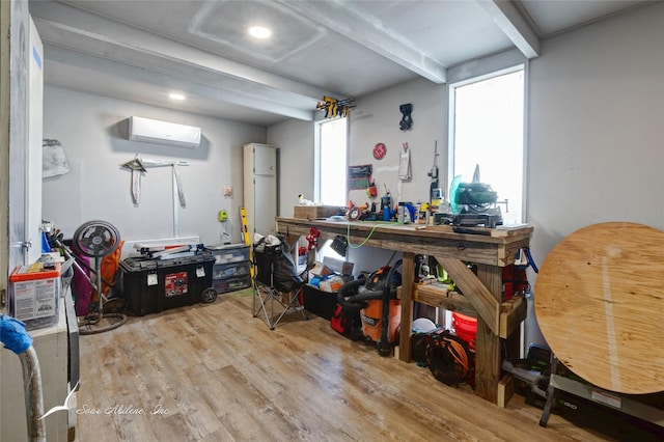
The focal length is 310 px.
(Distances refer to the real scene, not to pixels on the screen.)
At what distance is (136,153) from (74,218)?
1.09m

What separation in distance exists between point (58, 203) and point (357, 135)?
11.8ft

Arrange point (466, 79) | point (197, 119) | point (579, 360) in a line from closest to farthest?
point (579, 360)
point (466, 79)
point (197, 119)

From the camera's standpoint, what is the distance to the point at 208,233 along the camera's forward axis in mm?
4840

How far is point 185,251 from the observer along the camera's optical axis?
4.02m

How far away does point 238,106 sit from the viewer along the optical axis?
13.9ft

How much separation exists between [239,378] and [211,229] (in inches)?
118

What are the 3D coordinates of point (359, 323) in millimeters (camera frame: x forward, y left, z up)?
(3016, -268, -995)

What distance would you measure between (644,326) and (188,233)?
15.9 feet

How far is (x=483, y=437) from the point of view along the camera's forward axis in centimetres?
176

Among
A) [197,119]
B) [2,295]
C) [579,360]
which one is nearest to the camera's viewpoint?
[2,295]

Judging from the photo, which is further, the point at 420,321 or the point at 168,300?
the point at 168,300

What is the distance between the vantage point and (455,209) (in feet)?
7.76

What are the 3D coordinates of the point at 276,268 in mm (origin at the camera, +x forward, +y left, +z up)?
(3225, 578, -491)

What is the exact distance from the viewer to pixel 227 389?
217cm

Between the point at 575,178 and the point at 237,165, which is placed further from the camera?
the point at 237,165

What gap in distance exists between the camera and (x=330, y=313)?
3.45 meters

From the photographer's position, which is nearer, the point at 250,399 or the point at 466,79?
the point at 250,399

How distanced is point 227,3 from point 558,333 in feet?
9.67

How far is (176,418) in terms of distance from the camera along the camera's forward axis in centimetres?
189

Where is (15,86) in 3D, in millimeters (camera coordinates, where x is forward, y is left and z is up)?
(1279, 1309, 555)

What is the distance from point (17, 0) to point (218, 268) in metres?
3.52

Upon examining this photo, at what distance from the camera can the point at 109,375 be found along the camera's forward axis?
233 cm
